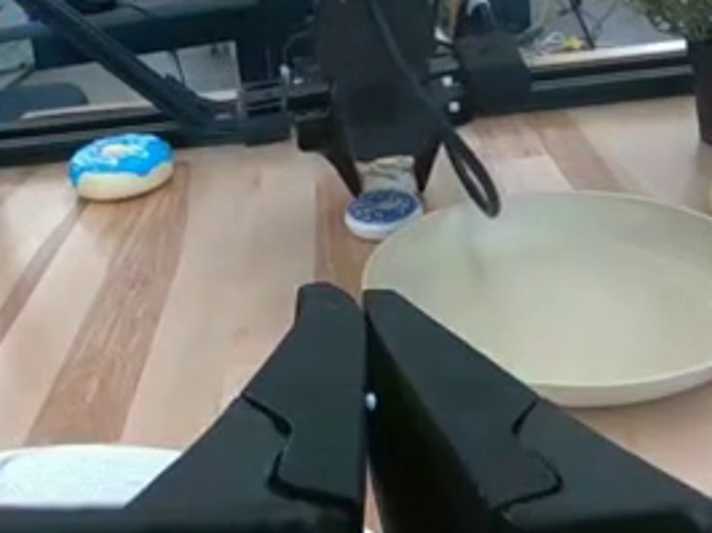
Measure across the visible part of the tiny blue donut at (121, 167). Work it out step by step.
True size ≈ 8.0 cm
Opposite edges: (70, 167), (172, 167)
Apparent size = 172 - 70 = 102 px
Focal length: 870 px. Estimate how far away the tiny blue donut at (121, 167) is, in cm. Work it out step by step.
Depth = focal length * true size / apparent size = 870 * 8.0 / 102 = 68.2 cm
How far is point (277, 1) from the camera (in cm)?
114.0
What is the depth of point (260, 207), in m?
0.627
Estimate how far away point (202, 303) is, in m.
0.505
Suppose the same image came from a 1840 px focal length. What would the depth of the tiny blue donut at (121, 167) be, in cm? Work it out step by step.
Depth = focal length * true size / apparent size = 1840 * 8.0 / 102 = 144.3 cm
